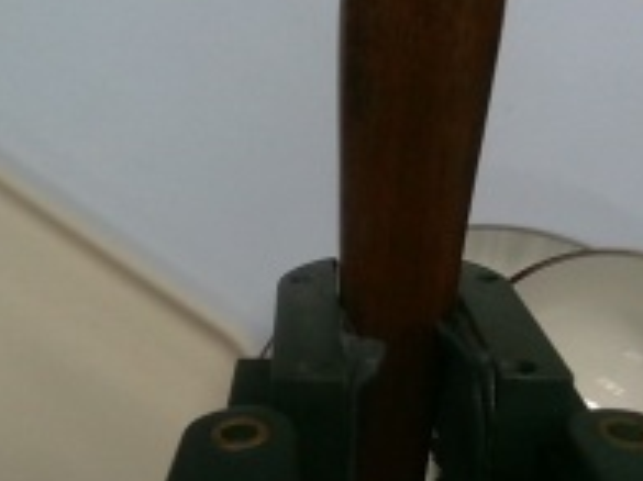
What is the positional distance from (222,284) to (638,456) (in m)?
0.227

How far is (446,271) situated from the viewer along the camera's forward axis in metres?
0.087

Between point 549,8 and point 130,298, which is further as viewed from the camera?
point 549,8

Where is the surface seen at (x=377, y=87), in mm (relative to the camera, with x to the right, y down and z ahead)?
(6, -16, 76)

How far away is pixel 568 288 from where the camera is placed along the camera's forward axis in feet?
0.706

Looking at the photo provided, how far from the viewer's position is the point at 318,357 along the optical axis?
3.16 inches

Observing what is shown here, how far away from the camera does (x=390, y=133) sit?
0.078 metres

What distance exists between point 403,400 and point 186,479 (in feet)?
0.124

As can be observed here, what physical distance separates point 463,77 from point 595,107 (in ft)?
0.858

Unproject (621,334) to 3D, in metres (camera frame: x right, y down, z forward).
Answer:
(0.092, 0.029, 0.218)

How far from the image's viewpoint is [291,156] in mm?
303

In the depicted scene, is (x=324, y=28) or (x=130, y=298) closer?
(x=130, y=298)

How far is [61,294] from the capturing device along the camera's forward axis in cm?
27.8

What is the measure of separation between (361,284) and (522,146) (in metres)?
0.235

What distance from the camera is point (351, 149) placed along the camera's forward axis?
0.081 meters

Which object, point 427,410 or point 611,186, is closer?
point 427,410

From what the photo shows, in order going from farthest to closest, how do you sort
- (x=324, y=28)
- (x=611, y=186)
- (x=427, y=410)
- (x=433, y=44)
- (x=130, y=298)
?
(x=324, y=28) → (x=611, y=186) → (x=130, y=298) → (x=427, y=410) → (x=433, y=44)

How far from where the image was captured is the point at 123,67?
0.317m

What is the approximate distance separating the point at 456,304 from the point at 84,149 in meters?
0.244

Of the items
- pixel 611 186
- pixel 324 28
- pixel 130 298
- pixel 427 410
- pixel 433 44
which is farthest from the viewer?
pixel 324 28

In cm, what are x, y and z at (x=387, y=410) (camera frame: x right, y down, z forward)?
(0.9, 2.3, 9.4)

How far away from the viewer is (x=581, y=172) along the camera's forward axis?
11.85 inches

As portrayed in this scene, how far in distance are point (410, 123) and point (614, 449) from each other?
0.127 ft
